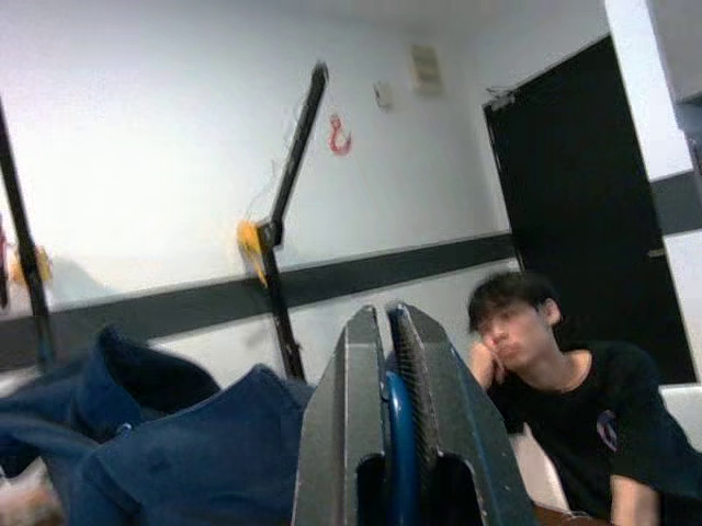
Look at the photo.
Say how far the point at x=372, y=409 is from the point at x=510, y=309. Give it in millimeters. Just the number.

934

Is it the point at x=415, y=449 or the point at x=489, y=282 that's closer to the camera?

point at x=415, y=449

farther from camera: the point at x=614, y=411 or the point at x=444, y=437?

point at x=614, y=411

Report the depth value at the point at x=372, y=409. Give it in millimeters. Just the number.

71

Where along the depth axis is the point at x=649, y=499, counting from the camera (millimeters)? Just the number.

868

